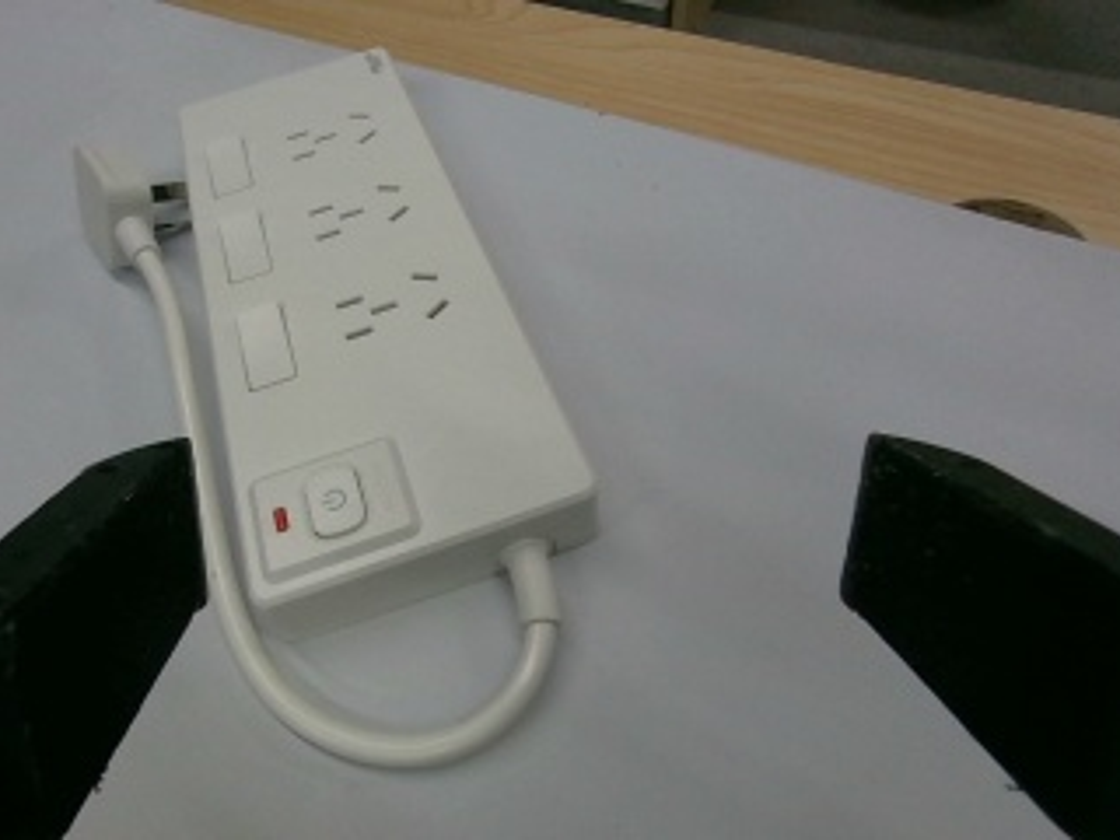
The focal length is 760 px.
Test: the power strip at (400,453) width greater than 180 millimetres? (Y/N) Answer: N.
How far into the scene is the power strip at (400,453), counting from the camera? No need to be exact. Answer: It's about 19 centimetres away.
